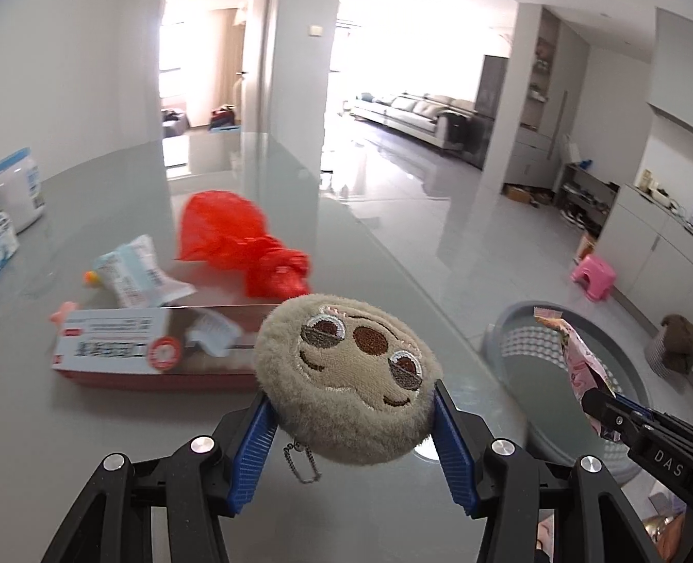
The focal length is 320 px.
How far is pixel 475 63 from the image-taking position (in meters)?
3.586

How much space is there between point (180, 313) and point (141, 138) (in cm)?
224.2

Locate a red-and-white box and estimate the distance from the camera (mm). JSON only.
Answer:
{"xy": [147, 352], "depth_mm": 178}

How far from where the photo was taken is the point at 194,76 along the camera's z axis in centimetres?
435.8

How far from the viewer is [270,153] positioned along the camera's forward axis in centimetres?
72.7

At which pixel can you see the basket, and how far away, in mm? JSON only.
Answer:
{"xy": [513, 321], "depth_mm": 361}

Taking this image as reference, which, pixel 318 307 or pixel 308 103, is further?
pixel 308 103

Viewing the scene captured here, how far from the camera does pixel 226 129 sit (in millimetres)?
3215

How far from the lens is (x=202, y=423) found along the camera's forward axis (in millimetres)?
185

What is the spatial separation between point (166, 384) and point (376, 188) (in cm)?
278.0

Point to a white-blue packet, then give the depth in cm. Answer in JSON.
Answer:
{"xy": [139, 275], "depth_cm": 24.5}

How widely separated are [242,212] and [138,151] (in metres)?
0.852

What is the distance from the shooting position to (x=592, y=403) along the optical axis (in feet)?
0.521

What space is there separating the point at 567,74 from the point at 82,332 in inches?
176.46

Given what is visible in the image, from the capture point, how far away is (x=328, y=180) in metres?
2.832

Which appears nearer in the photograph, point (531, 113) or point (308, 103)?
point (308, 103)

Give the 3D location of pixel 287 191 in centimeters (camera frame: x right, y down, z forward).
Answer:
(-10.1, -15.6, 52.1)

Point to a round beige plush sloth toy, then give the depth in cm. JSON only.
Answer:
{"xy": [348, 378], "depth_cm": 10.1}

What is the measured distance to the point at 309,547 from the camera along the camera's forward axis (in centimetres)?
12.9

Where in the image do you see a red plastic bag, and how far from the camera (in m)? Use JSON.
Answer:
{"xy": [240, 238], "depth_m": 0.296}

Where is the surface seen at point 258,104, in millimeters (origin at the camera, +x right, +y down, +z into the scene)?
(-701, -1414, 2161)

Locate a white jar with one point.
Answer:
[13, 187]

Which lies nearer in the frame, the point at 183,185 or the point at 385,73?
the point at 183,185
